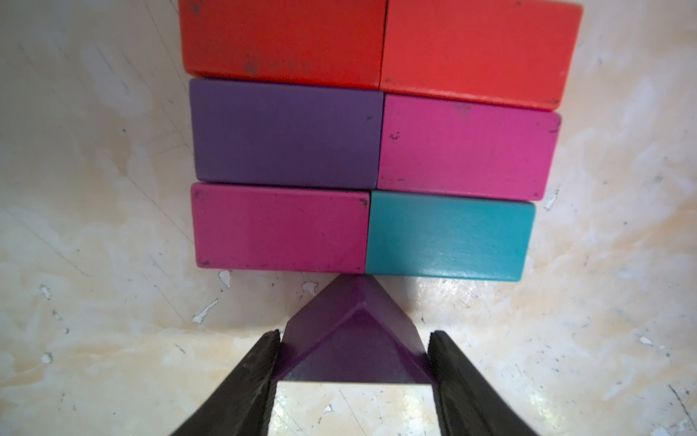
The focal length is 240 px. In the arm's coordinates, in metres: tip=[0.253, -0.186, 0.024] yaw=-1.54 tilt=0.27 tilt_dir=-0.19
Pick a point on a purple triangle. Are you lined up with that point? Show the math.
Purple triangle: pixel (350, 321)
Going straight down, the gripper lands at: (351, 346)
Gap right in the image ≈ 0.000 m
Gap up in the image ≈ 0.022 m
Image right, in the arm's axes = (cos(yaw), sin(yaw)) = (cos(-1.54), sin(-1.54)) = (0.031, -1.000)
Image up, in the arm's axes = (-sin(yaw), cos(yaw)) = (1.000, 0.031)
Move = gap right · image right + gap up · image up = 0.000 · (0.031, -1.000) + 0.022 · (1.000, 0.031) = (0.022, 0.001) m
Target = tip + move = (0.253, -0.186) + (0.022, 0.001) = (0.275, -0.185) m
Distance to move = √(0.022² + 0.001²) = 0.022 m
Lined up (within 0.02 m)? 0.022 ≥ 0.02, so no
